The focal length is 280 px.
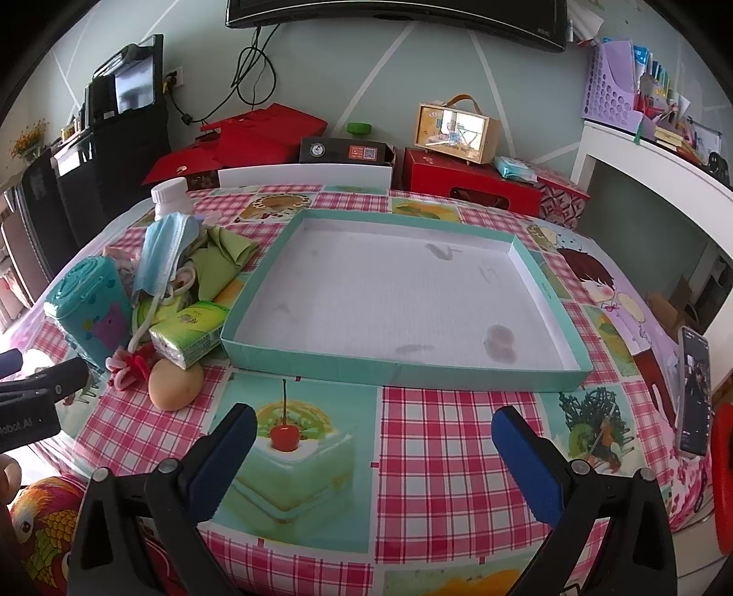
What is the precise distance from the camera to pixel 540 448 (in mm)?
71

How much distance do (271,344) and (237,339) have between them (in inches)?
1.18

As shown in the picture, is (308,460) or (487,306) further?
(487,306)

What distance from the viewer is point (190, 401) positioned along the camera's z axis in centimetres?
16.9

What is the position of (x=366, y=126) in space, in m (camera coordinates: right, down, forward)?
(-0.015, -0.550, 0.647)

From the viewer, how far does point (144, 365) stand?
0.167 m

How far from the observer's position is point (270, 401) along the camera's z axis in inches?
7.11

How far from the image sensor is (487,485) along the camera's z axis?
0.466 ft

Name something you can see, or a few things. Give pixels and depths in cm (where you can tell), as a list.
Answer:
- white bottle [171,196]: 25.3 cm
- blue face mask [160,247]: 20.9 cm
- green cloth [220,258]: 26.4 cm
- teal plastic box [90,309]
- shallow teal tray [541,286]: 26.6 cm
- beige sponge [174,383]: 16.3 cm

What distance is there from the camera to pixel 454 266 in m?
0.309

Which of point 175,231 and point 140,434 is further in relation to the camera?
point 175,231

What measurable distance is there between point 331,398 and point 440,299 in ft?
0.469

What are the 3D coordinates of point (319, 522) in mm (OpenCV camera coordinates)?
(-29, 109, 124)

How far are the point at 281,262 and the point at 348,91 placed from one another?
2.255 feet

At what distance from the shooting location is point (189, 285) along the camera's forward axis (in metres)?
0.220

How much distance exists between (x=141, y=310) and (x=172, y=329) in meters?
0.078

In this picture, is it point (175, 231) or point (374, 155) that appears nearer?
point (175, 231)

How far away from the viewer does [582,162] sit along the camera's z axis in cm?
56.6
